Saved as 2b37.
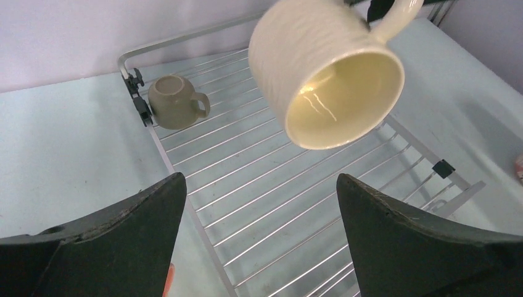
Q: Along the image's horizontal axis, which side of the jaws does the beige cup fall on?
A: left
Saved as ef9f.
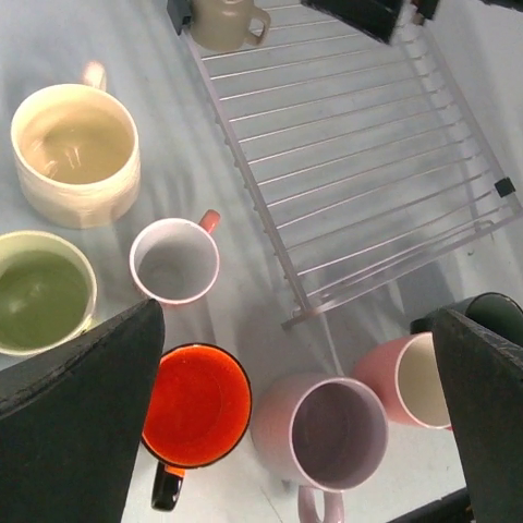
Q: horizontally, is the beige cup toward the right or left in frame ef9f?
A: left
